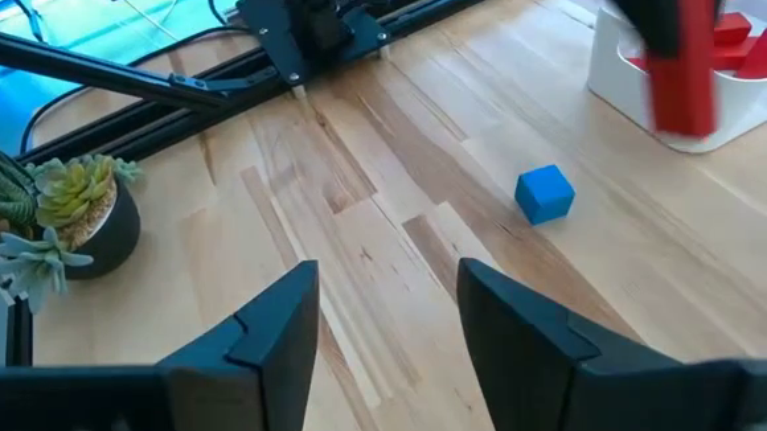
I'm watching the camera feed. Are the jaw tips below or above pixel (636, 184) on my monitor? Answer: In the photo, the jaw tips are below pixel (636, 184).
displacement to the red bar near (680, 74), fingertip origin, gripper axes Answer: 5.5 inches to the right, 1.7 inches up and 4.2 inches forward.
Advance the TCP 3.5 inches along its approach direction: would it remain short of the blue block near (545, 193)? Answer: Yes
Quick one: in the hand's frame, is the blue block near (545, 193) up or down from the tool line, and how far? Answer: For the arm to point straight at the blue block near (545, 193), its up/down shift in the gripper's frame is 1.9 inches down.
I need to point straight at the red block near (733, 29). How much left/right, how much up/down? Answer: That's 12.7 inches to the right and 2.7 inches up.
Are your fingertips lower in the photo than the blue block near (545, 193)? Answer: Yes.
